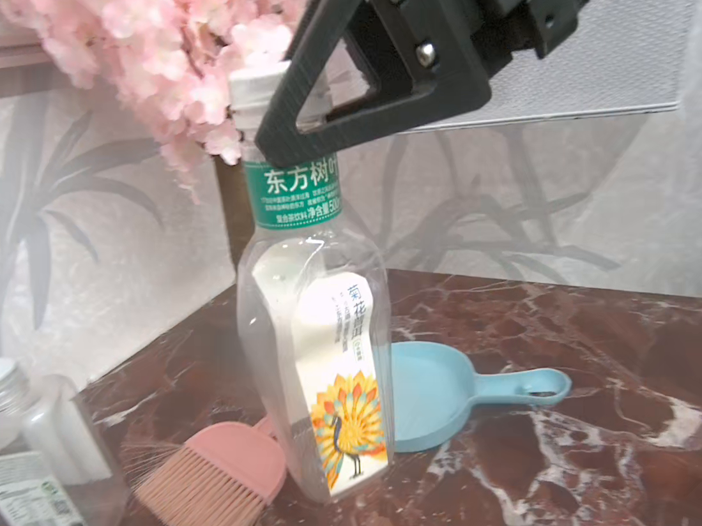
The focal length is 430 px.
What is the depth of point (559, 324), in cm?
50.2
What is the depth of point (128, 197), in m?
0.66
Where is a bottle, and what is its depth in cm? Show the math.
Location: (312, 270)
Edge pixels: (238, 284), (386, 279)
Size in pixels = sqrt((386 - 238)**2 + (284 - 279)**2) = 148 px
Real size ~ 7.2 cm
Distance from the camera = focal length * real size / size in pixels = 430 * 7.2 / 148 = 20.9 cm
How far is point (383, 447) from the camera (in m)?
0.24
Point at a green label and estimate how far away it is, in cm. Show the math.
Location: (294, 196)
Edge pixels: (250, 196), (339, 189)
Size in pixels = sqrt((339 - 250)**2 + (196 - 189)**2) = 89 px
Real size ~ 3.9 cm
Distance from the camera = focal length * real size / size in pixels = 430 * 3.9 / 89 = 18.8 cm
